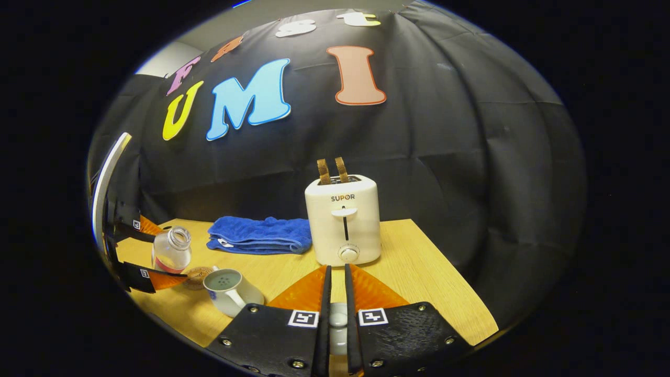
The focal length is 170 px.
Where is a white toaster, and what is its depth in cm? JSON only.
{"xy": [343, 203], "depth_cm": 24.7}
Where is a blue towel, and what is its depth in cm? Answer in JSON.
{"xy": [241, 236], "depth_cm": 37.4}
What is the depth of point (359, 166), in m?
0.47
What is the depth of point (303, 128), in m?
0.45
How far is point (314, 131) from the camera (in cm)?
45.0
